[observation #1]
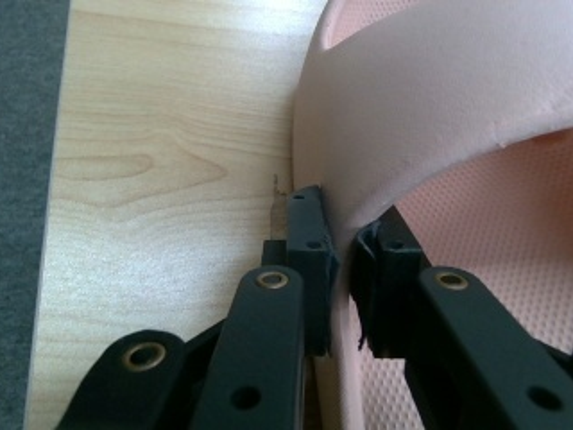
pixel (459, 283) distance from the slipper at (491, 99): 0.04 m.
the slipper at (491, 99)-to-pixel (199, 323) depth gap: 0.05 m.
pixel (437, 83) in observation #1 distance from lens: 0.08 m.
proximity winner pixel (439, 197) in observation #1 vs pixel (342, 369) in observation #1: Pixel (342, 369) in observation #1.
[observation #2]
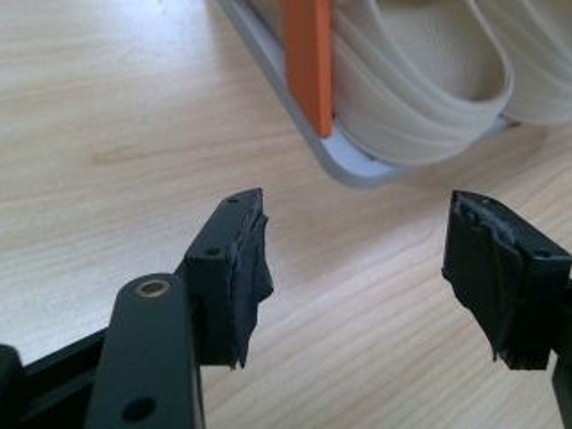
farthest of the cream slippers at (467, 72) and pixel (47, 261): The cream slippers at (467, 72).
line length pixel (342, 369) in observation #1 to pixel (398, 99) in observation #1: 0.06 m.
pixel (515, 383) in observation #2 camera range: 0.18 m.
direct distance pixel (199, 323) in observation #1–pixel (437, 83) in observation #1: 0.10 m.
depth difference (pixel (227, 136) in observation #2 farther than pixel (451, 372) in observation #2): 0.03 m.
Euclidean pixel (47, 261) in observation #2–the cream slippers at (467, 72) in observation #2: 0.22 m.
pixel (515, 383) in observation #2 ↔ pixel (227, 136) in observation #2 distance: 0.19 m.
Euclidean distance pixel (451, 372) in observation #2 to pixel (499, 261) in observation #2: 0.13 m.
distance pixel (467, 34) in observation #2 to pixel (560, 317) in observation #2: 0.19 m.
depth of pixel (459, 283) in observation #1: 0.07 m.
